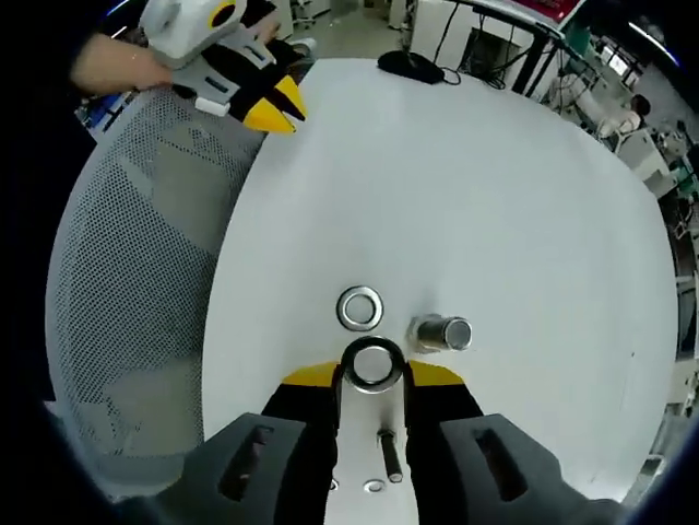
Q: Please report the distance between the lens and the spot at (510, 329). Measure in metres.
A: 0.170 metres.
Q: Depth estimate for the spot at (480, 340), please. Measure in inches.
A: 6.6 inches.
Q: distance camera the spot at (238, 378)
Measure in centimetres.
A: 15.8 centimetres.
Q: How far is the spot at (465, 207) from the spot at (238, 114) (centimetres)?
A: 22.6 centimetres.
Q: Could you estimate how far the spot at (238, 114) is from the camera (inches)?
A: 5.8 inches.
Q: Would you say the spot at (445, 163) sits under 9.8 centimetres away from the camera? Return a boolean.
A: False
